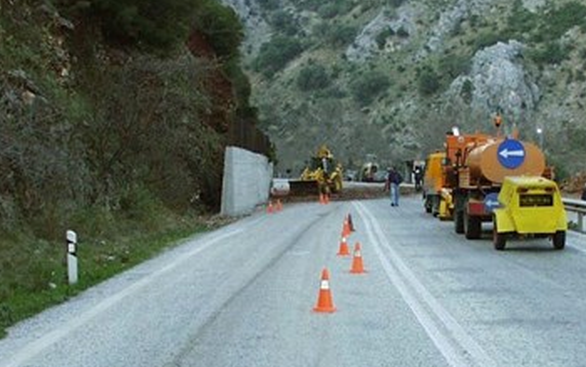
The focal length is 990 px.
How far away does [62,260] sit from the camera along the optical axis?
17.5 metres

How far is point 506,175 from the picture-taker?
76.3 feet

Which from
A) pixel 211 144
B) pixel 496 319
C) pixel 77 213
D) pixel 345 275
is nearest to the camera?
pixel 496 319

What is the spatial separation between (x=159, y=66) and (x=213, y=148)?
848 cm

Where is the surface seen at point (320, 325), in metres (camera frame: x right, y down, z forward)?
(0.30, 1.53, 10.74)

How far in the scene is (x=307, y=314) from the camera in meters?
11.6

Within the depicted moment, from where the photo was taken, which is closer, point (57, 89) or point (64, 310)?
point (64, 310)

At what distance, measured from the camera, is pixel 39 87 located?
24706mm

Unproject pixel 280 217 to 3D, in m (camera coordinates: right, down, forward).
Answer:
(-0.47, 1.29, 38.45)

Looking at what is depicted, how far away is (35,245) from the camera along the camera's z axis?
18.4 metres

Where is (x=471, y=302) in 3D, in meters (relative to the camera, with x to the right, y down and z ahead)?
(2.25, 1.50, 12.42)

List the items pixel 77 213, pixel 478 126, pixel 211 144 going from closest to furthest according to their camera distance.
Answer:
pixel 77 213 → pixel 211 144 → pixel 478 126

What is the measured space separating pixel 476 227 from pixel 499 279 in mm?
9073

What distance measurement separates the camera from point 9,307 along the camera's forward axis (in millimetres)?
12571

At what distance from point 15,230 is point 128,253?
2.94 m

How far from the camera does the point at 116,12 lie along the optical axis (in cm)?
3650

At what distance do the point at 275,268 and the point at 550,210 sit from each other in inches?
253

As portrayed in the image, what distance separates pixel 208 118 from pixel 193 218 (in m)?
10.2

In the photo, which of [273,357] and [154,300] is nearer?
[273,357]

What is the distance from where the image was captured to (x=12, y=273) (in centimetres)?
1508

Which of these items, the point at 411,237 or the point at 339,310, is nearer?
the point at 339,310

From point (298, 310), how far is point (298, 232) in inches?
642

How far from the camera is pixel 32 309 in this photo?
12632 millimetres
